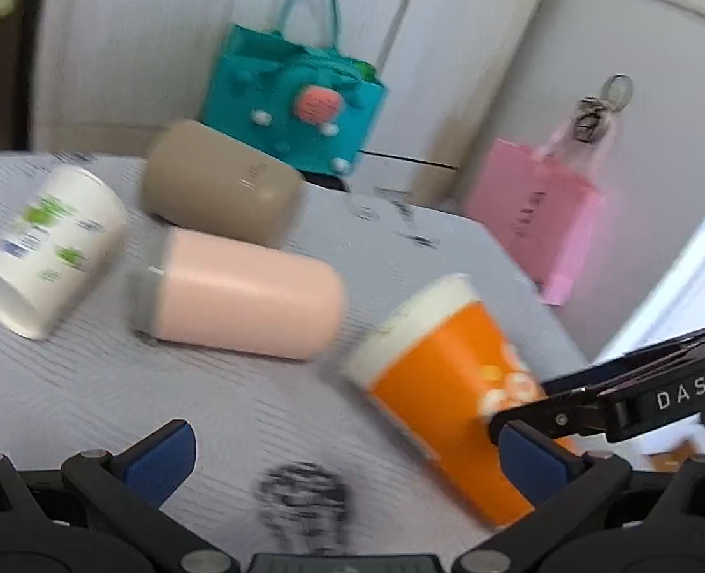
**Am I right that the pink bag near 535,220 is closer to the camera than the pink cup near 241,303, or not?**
nope

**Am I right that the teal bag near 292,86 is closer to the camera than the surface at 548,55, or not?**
yep

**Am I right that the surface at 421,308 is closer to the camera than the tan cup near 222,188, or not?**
yep

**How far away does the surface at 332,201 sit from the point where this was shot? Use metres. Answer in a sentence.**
The estimated depth of the surface at 332,201 from the camera is 0.455 m.

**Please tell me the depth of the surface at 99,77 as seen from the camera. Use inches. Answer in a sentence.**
The surface at 99,77 sits 28.8 in from the camera.

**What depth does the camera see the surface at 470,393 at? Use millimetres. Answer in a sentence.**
The range from the camera to the surface at 470,393 is 215 mm.

